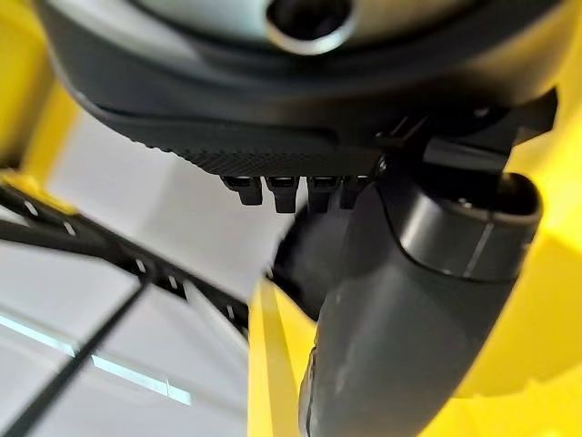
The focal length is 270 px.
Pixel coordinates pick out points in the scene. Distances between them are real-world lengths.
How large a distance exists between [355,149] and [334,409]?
0.07m

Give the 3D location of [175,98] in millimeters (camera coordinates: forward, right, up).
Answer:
(53, -25, 25)

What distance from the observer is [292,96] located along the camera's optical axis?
0.05 m

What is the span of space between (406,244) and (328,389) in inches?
2.13

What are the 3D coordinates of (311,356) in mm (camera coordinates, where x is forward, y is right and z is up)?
(101, 3, -47)

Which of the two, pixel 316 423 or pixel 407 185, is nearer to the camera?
pixel 407 185

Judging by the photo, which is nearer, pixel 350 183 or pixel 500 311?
pixel 500 311

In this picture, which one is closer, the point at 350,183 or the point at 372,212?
the point at 372,212

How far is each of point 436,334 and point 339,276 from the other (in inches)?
1.03

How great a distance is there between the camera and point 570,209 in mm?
166

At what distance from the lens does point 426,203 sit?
0.05 meters

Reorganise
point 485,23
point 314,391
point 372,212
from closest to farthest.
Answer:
point 485,23 < point 372,212 < point 314,391

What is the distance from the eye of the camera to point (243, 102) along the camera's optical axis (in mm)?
52

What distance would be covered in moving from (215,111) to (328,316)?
0.196 feet

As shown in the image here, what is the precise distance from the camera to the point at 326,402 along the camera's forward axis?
84mm

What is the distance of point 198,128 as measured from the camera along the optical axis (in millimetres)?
58

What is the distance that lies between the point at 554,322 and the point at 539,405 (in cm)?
4.5

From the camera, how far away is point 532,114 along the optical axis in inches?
2.08

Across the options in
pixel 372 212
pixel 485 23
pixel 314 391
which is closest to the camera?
pixel 485 23

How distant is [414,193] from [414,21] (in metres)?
0.03

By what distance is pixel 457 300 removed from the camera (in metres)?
0.06

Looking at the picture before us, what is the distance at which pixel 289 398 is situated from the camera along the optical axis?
0.477 ft

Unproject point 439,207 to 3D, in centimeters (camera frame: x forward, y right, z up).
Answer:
(4.7, 2.3, 0.4)
